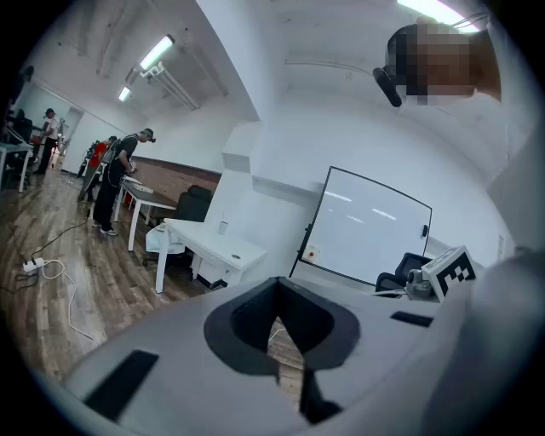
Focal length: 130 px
(1) Between the spot at (342, 142) and the whiteboard at (366, 230), what's the distance?
Solution: Roughly 97.6 cm.
(2) Which is farther out, the whiteboard at (366, 230) or the small cup at (223, 226)?
Solution: The small cup.
(3) Give me the range from the camera to the white table at (213, 243).
Solution: Roughly 87.0 cm.
(4) At what distance from the camera does the spot at (313, 294) appear?
Solution: Roughly 7.4 cm.
(5) Find the depth of the spot at (319, 291).
Solution: Roughly 7.6 cm.
(6) how much farther is the spot at (184, 214) compared to the spot at (342, 142)
Solution: Roughly 28.3 cm.
